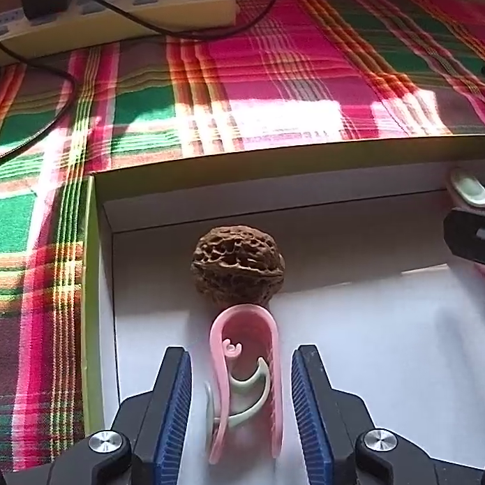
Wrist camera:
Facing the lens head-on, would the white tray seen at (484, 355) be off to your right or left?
left
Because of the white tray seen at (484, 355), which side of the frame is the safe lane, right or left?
left
